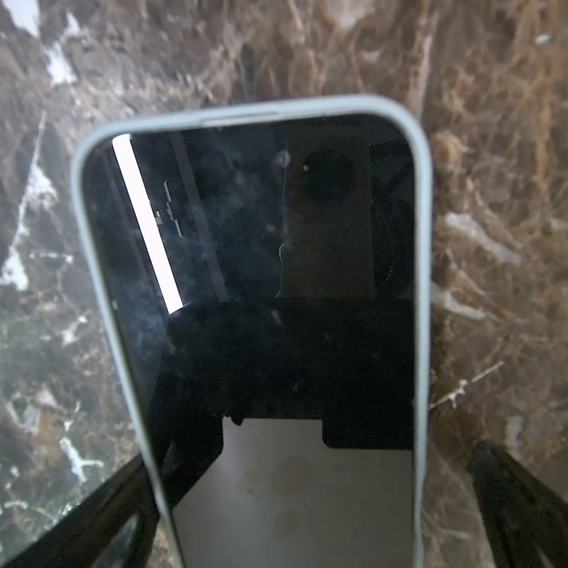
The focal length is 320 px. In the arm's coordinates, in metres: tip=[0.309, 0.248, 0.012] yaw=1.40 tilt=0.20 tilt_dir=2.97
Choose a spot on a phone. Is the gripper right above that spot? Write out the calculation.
Phone: pixel (258, 476)
Going straight down, the gripper lands at: (316, 463)
Gap right in the picture ≈ -0.017 m
Gap up in the picture ≈ -0.002 m
Picture right, in the arm's axes = (cos(yaw), sin(yaw)) = (cos(1.40), sin(1.40)) = (0.170, 0.985)
Picture up, in the arm's axes = (-sin(yaw), cos(yaw)) = (-0.985, 0.170)
Move = gap right * picture right + gap up * picture up = -0.017 * (0.170, 0.985) + (-0.002) * (-0.985, 0.170) = (-0.001, -0.017) m
Target = tip + move = (0.309, 0.248) + (-0.001, -0.017) = (0.308, 0.231) m
Distance to move = sqrt((-0.001)^2 + (-0.017)^2) = 0.017 m
Lined up (within 0.02 m)? 0.017 < 0.02, so yes
